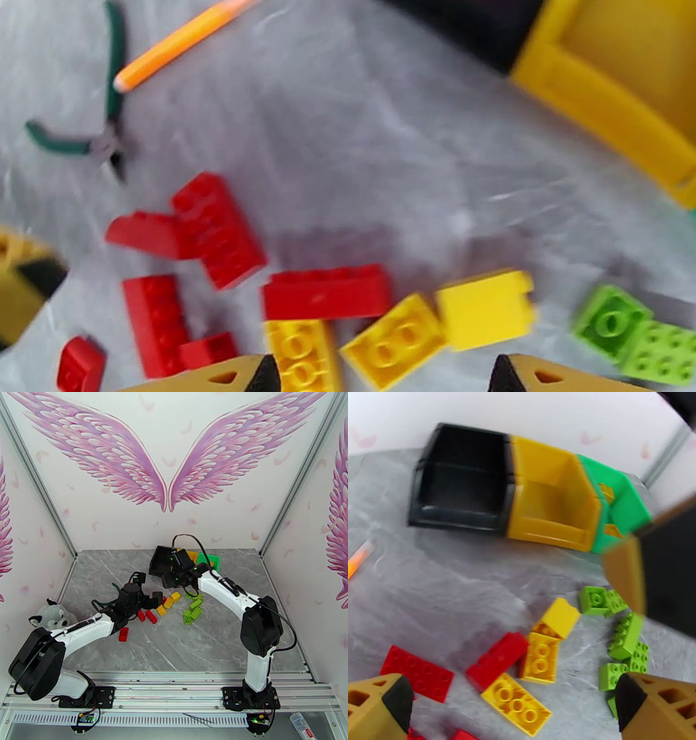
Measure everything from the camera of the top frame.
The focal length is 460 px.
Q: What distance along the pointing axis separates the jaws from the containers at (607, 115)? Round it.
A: 5 inches
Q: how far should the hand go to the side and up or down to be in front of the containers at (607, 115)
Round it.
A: 4 inches right and 0 inches up
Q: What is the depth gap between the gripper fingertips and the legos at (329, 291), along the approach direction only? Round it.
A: 4 inches
